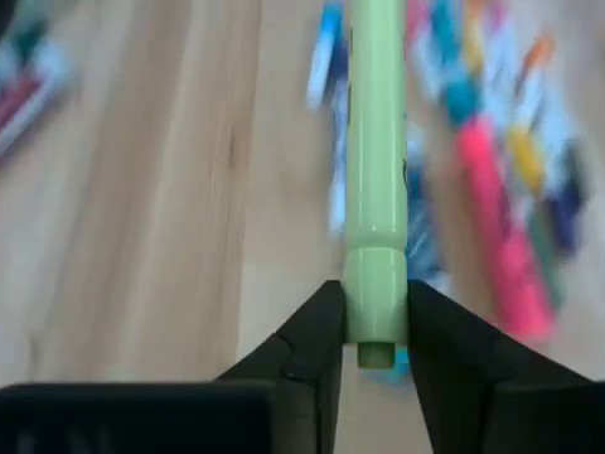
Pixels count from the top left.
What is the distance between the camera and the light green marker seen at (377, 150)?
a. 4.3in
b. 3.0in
a
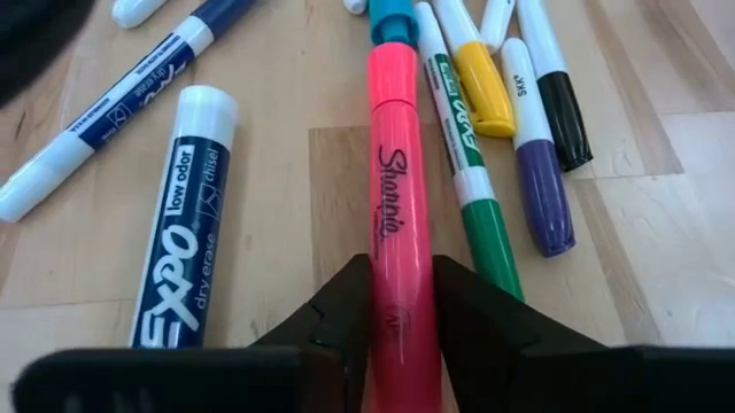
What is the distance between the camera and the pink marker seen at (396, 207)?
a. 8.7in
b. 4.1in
b
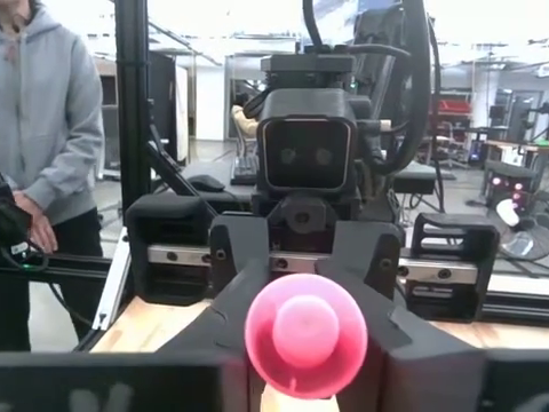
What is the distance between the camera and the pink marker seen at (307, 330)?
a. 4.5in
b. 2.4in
b
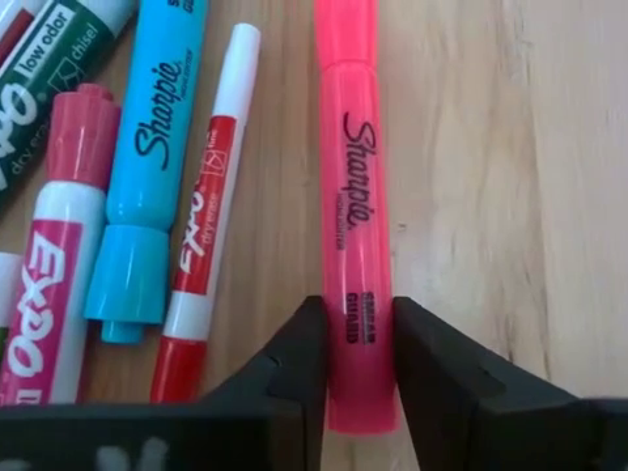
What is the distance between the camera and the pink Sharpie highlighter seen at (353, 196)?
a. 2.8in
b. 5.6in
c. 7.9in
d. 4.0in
d
